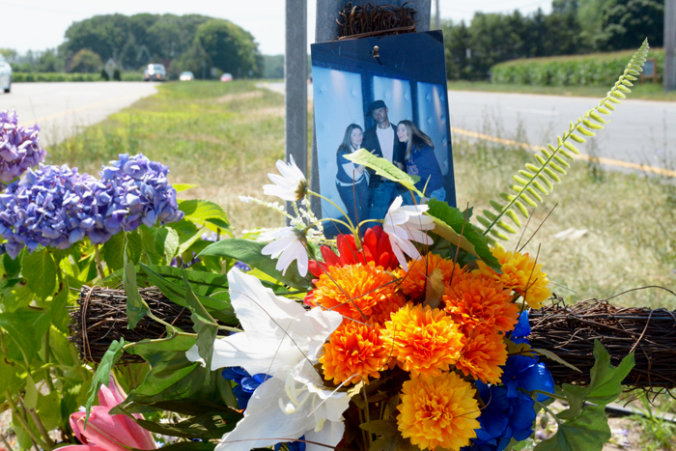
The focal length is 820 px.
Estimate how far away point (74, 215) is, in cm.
63.3
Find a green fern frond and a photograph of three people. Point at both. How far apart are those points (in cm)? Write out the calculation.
Green fern frond: pixel (555, 157), depth ≈ 60.3 cm
Photograph of three people: pixel (380, 122), depth ≈ 62.2 cm
Gap in the image plane ≈ 12.8 cm
Depth gap = 62.2 − 60.3 = 1.9 cm
Distance = √(gap in the image plane² + depth gap²) = √(12.8² + 1.9²) = 12.9 cm
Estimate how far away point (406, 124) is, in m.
0.620
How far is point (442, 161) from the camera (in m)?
0.620
